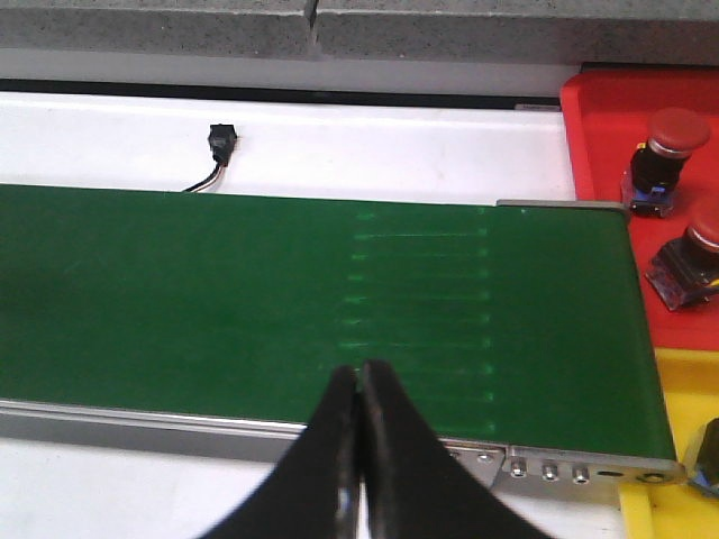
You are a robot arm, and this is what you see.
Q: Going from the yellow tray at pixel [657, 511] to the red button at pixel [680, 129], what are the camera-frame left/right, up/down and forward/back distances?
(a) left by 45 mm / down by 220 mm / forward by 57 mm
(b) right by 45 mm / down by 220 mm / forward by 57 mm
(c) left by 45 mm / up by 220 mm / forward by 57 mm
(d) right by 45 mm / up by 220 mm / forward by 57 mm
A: (d)
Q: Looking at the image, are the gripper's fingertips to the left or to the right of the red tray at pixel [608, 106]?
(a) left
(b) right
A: (a)
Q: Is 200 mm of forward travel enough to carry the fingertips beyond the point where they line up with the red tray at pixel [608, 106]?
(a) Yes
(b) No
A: (b)
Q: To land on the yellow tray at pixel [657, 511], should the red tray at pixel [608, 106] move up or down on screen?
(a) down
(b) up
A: (a)
